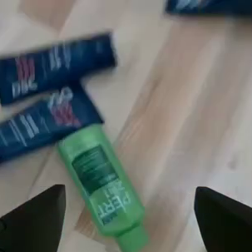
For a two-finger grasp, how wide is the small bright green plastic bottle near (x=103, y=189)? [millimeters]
roughly 35 millimeters
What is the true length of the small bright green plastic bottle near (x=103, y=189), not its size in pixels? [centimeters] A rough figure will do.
That's around 10 centimeters.
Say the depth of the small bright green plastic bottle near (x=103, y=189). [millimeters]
About 192 millimeters.
